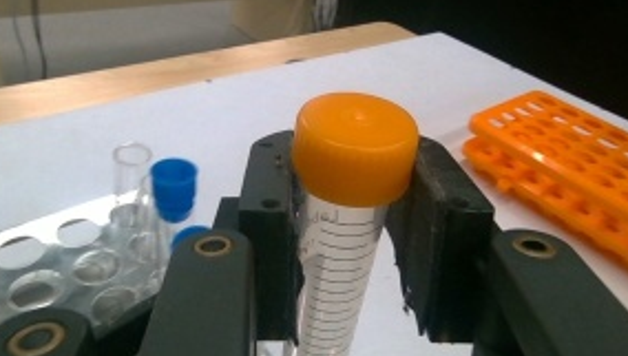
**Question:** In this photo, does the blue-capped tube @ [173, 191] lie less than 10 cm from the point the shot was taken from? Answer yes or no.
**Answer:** no

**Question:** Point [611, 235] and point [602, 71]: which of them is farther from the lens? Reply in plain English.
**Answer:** In terms of distance to the camera, between point [611, 235] and point [602, 71] the larger belongs to point [602, 71].

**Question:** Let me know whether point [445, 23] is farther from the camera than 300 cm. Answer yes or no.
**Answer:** no

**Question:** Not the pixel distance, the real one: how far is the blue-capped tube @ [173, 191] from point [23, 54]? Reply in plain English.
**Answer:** A string stretched from the blue-capped tube @ [173, 191] to point [23, 54] would measure 160.7 cm.

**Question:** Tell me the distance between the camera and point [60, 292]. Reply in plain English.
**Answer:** The photo places point [60, 292] at a depth of 18.2 cm.

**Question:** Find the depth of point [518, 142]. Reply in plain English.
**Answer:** Point [518, 142] lies at roughly 38.9 cm from the camera.

